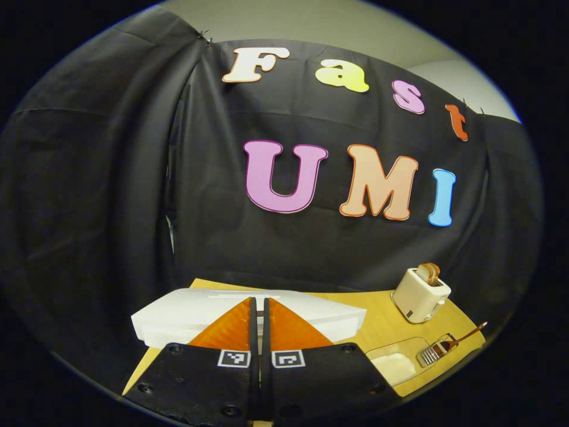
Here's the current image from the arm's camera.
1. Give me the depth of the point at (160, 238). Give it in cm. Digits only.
60.4
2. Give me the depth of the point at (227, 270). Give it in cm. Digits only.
72.3
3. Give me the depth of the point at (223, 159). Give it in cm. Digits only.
65.5
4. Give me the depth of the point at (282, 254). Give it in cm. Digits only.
72.9
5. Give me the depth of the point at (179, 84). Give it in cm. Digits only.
48.8
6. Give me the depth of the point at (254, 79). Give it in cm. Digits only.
59.7
